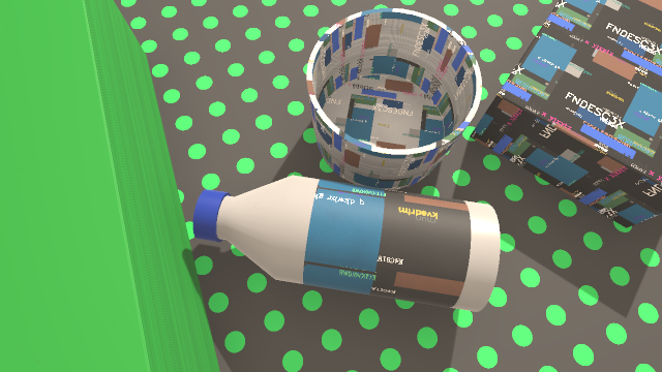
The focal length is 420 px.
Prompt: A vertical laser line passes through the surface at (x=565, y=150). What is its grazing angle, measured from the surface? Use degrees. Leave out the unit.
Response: 0

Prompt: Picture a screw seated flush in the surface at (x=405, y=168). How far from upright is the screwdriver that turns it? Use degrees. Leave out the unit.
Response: 87

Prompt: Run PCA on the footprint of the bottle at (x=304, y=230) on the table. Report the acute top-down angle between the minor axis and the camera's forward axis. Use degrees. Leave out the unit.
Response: 9

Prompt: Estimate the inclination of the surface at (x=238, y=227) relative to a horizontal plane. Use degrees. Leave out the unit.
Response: 41

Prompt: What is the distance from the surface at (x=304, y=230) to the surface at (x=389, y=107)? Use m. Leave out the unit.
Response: 0.13

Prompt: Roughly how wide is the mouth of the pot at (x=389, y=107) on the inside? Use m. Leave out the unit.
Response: 0.10

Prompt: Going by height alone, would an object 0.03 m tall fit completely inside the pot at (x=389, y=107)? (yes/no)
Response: yes

